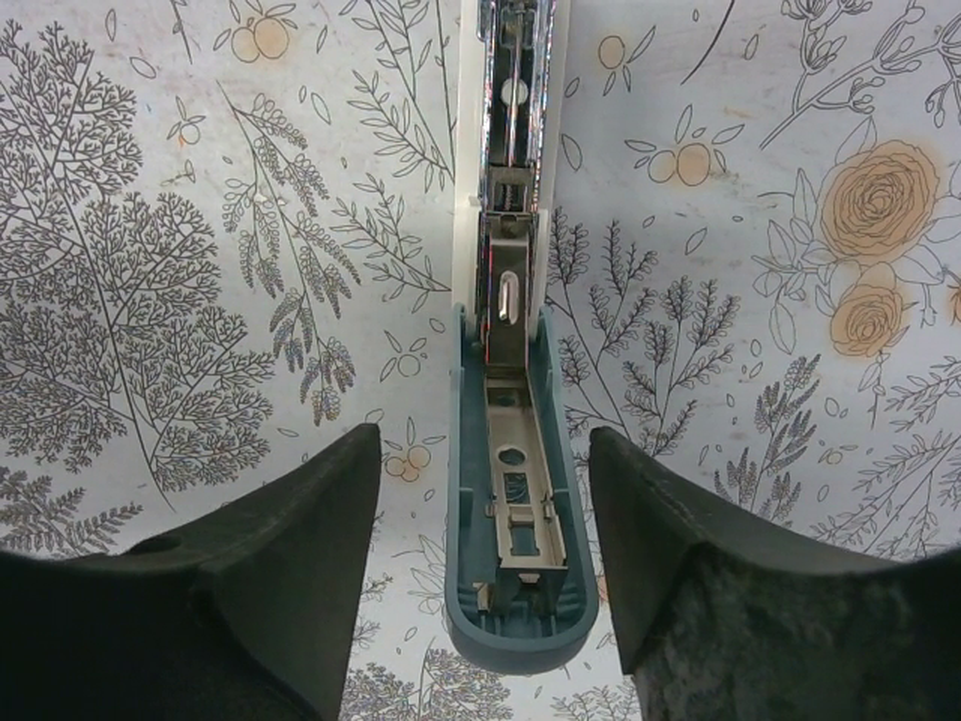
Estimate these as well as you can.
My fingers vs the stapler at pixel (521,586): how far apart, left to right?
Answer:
right 0.8 centimeters
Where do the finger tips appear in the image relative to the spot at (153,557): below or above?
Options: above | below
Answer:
above
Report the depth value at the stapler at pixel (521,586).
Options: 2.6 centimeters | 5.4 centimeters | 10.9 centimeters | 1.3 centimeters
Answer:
10.9 centimeters
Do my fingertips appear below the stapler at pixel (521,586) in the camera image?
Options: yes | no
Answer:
no
